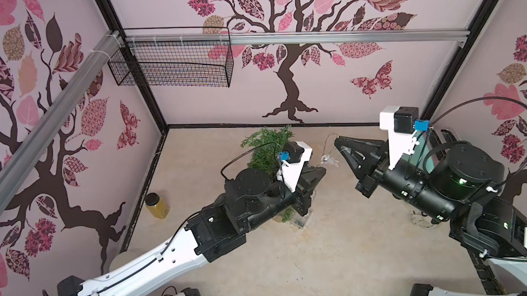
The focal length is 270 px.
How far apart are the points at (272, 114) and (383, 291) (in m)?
0.80
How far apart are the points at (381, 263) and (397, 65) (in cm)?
74.7
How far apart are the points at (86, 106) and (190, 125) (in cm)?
50.1
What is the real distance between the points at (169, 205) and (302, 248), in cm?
50.2
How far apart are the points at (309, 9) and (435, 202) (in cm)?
75.0
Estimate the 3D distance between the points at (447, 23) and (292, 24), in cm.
54.1
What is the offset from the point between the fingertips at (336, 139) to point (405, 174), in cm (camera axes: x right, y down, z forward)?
9.2, 5.7, -7.0
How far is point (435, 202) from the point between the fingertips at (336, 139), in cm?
18.3
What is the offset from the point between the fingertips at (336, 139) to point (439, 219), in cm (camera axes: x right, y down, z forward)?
13.6, 12.2, -8.4
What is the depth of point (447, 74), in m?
1.06
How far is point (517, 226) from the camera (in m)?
0.38
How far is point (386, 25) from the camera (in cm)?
95.0
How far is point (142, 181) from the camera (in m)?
1.10
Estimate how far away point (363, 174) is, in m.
0.47
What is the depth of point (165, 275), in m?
0.43
